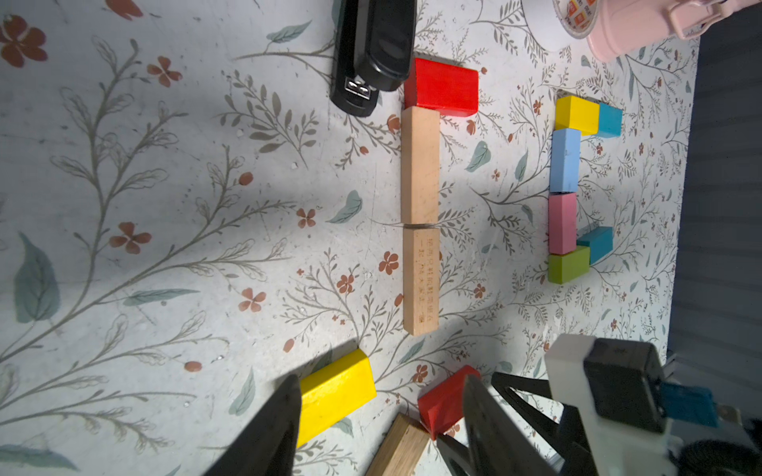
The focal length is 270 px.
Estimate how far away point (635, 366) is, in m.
0.125
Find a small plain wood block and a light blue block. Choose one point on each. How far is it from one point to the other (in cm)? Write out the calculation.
Small plain wood block: pixel (419, 238), depth ~ 19.2 cm
Light blue block: pixel (564, 147), depth ~ 27.3 cm
Offset across the image ~ 18.3 cm
Depth offset = 27.3 - 19.2 = 8.1 cm
Distance = sqrt(offset across the image**2 + depth offset**2) = sqrt(18.3**2 + 8.1**2) = 20.0 cm
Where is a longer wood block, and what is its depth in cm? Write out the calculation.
Position in the image: (419, 195)
Edge pixels: (401, 165), (439, 165)
Size in pixels = 439 - 401 = 38 px
Real size ~ 2.8 cm
Depth = focal length * real size / size in pixels = 270 * 2.8 / 38 = 19.9 cm
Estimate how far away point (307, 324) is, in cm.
17.1
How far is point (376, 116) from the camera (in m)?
0.181
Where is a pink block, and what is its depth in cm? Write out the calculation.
Position in the image: (562, 202)
Edge pixels: (562, 193), (562, 254)
Size in pixels = 254 - 193 = 61 px
Real size ~ 6.1 cm
Depth = focal length * real size / size in pixels = 270 * 6.1 / 61 = 27.0 cm
